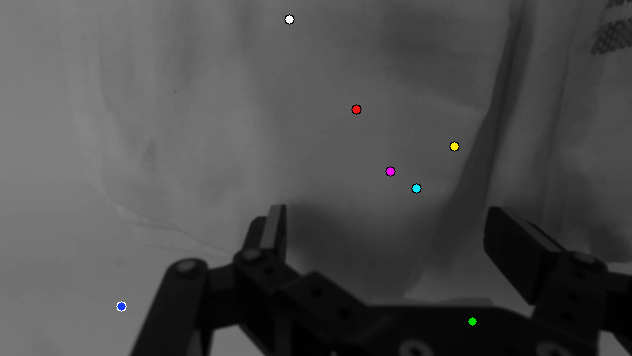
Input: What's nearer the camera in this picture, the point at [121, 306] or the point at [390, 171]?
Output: the point at [390, 171]
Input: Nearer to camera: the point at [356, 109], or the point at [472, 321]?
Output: the point at [472, 321]
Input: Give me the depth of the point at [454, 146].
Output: 12.6 cm
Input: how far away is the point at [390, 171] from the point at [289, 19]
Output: 6.5 cm
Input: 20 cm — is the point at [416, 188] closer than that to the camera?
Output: yes
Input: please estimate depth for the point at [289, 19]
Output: 12.5 cm
